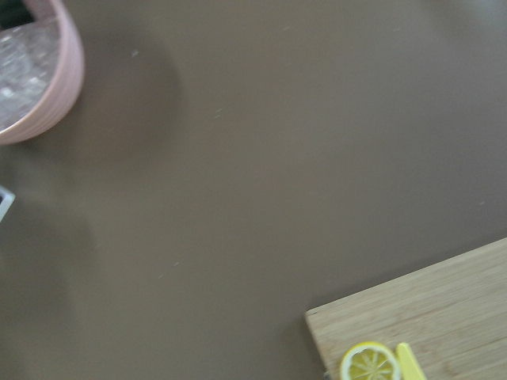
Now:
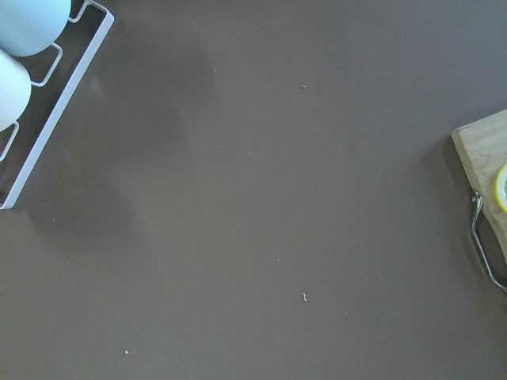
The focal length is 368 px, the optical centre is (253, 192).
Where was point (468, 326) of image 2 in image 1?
out of view
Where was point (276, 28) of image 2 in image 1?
[211, 175]
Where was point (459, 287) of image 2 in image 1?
out of view
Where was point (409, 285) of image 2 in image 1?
out of view
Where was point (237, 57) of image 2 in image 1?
[175, 197]
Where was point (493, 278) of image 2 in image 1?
out of view
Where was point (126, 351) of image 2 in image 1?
out of view
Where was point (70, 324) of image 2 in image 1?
out of view
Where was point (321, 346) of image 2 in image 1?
out of view
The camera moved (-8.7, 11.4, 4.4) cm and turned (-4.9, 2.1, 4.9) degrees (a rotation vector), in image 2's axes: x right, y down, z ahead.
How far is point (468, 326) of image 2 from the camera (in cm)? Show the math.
Same point in image 1: out of view, so can't triangulate
Depth: about 35.2 cm
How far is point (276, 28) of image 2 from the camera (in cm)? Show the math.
Same point in image 1: (211, 175)
Lens distortion: small
Corrected for the turn = (211, 175) rotated by (4.9, -2.1, -4.9) degrees = (194, 147)
Disparity in y = 147 - 28 = 119 px
Pixels from centre = 147 - 192 = -45 px
Depth = (focal length * move down - pixels from centre * move ahead) / disparity = (368 * 11.4 - (-45) * 4.4) / 119 = (4195.2 - (-198)) / 119 = 4393.2 / 119 = 36.9 cm
